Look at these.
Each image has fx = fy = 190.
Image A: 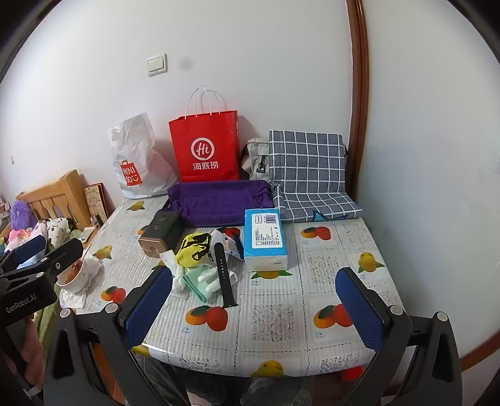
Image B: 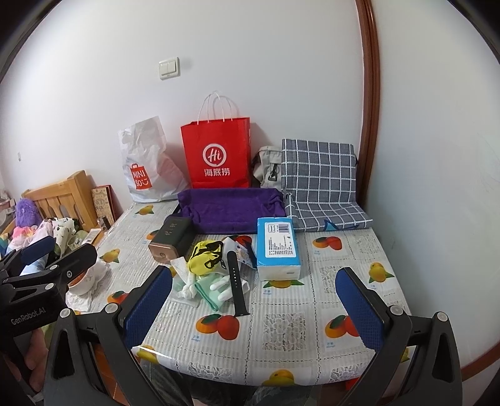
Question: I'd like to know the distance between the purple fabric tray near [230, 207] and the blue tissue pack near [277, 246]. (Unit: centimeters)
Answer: 27.8

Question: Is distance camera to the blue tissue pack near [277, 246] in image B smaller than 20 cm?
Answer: no

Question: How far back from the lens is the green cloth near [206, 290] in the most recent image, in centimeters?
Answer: 34.3

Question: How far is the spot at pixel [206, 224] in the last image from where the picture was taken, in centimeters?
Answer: 51.8

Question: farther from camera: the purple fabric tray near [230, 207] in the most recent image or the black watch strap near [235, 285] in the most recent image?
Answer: purple fabric tray

